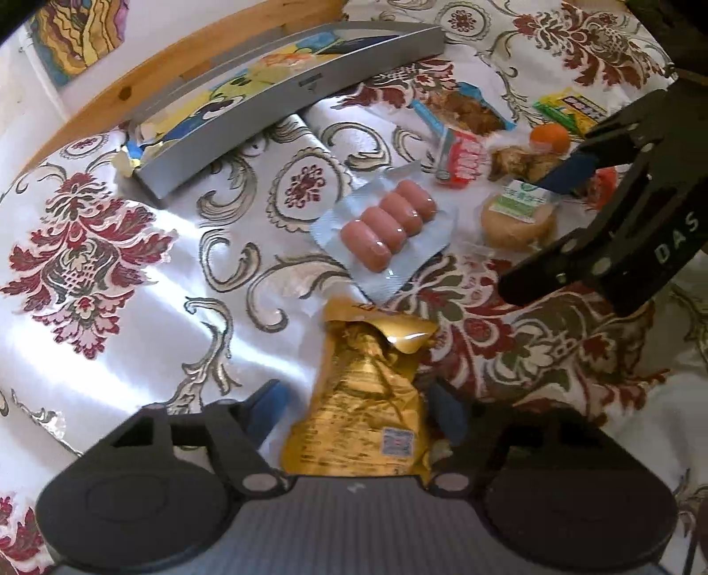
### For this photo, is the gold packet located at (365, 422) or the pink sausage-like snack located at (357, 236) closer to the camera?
the gold packet

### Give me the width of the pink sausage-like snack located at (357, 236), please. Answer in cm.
~1.8 cm

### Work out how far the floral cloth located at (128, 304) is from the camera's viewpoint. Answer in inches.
~7.2 in

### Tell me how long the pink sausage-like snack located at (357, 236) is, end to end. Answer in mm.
~36 mm

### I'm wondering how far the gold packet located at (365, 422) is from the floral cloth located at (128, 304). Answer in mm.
~172 mm

